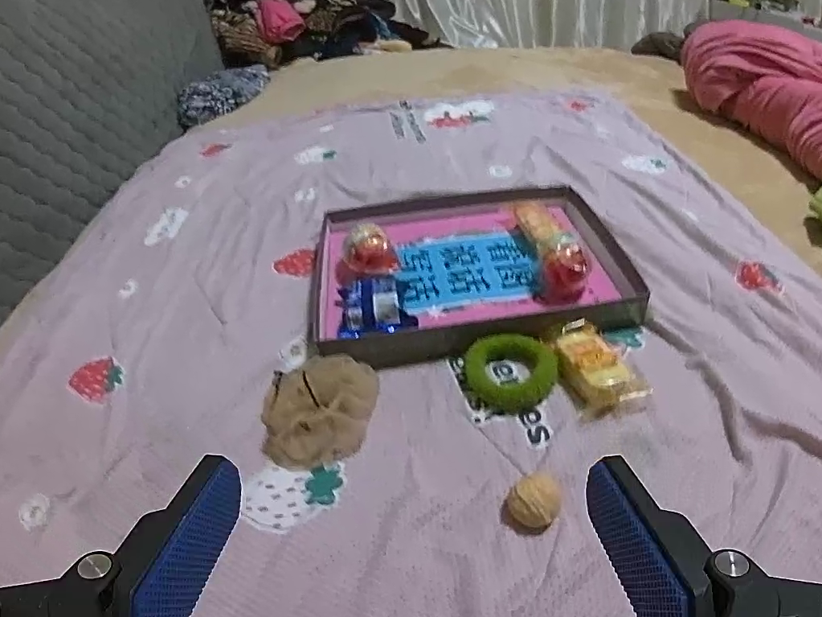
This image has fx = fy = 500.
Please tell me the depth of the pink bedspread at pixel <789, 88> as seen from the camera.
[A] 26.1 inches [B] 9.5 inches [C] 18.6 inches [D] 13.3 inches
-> A
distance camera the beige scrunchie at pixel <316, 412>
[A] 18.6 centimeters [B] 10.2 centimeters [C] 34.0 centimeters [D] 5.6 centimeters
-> C
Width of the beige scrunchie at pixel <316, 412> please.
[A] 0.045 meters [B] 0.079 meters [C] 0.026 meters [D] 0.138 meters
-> B
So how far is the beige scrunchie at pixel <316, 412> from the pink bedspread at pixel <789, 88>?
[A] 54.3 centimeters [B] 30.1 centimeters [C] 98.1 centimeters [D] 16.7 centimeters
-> C
